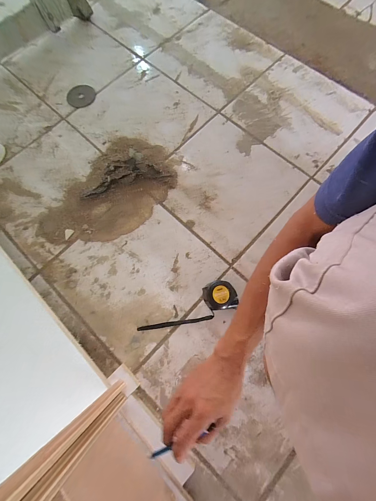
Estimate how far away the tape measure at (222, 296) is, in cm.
46.2
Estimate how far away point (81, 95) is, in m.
0.637
